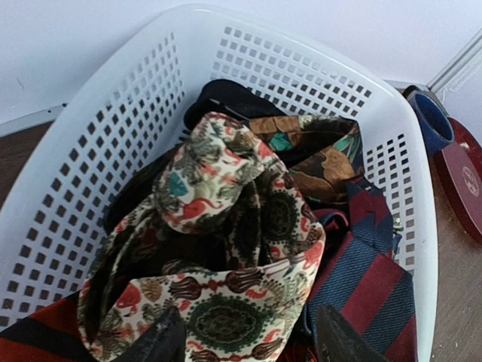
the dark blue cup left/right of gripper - Right.
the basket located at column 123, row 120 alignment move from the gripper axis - Left: 3.8 inches / up: 2.4 inches.
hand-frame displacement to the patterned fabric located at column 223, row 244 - Left: 0.8 inches / down: 0.9 inches / forward: 3.1 inches.
